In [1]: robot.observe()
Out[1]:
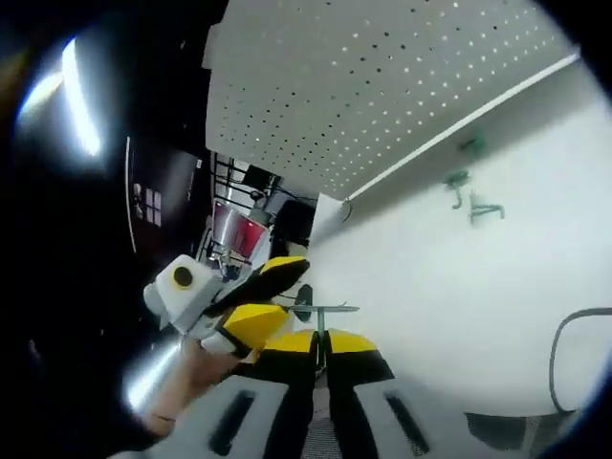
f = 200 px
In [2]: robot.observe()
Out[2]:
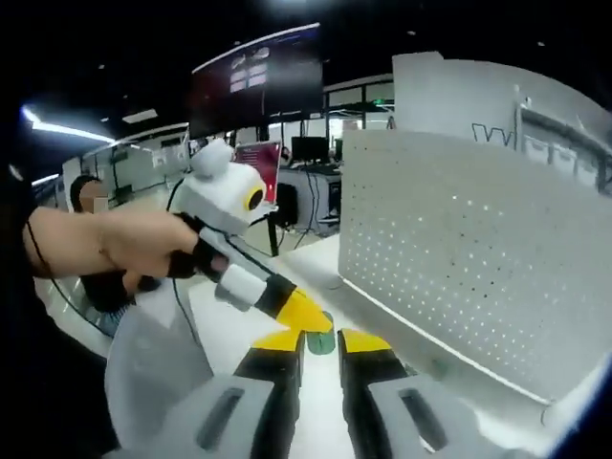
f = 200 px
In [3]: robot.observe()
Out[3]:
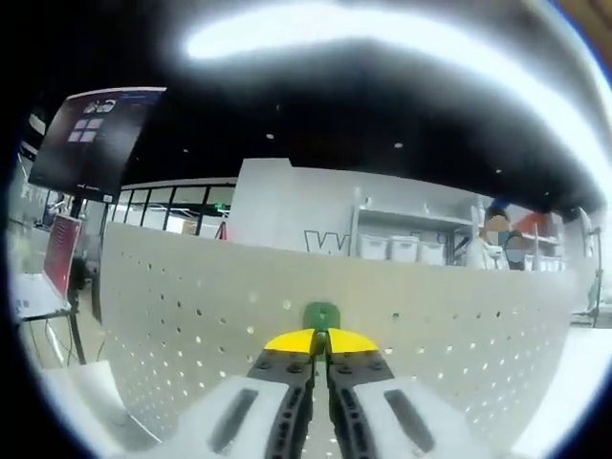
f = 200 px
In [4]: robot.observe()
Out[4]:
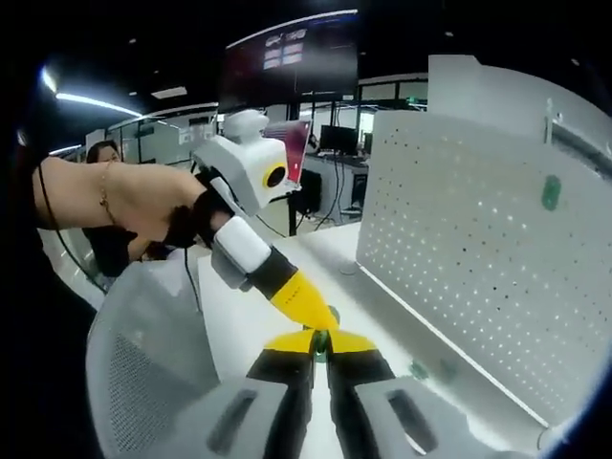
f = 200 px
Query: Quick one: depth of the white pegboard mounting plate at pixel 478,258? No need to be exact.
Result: 232mm
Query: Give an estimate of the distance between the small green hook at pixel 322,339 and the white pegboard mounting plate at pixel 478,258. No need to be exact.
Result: 270mm
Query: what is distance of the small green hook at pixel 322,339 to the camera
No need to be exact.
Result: 109mm
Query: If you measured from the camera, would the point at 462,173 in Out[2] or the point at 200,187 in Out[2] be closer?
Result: the point at 200,187 in Out[2]
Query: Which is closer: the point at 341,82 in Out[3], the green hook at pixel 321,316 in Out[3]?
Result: the green hook at pixel 321,316 in Out[3]
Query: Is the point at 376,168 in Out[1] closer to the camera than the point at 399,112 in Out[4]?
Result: no
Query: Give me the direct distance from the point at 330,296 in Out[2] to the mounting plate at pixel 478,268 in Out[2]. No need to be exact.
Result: 336mm
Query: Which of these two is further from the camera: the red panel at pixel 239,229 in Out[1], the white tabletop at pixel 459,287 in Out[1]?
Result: the red panel
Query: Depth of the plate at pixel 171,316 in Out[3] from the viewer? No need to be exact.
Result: 140mm
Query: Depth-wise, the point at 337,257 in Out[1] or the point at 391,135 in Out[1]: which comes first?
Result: the point at 391,135 in Out[1]
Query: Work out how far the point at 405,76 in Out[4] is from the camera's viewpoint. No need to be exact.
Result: 2654mm
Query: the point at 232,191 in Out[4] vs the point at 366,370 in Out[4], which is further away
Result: the point at 232,191 in Out[4]
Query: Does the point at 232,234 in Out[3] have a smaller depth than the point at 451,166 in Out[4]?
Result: no
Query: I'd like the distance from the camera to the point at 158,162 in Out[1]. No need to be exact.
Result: 489mm
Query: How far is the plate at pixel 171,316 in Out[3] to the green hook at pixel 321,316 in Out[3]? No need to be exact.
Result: 140mm
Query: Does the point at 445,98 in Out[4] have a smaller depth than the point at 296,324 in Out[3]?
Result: no
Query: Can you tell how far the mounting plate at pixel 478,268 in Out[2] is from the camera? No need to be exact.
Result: 234mm
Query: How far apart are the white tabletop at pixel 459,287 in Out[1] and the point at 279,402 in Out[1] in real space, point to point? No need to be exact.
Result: 216mm
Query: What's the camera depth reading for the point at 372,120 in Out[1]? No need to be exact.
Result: 270mm
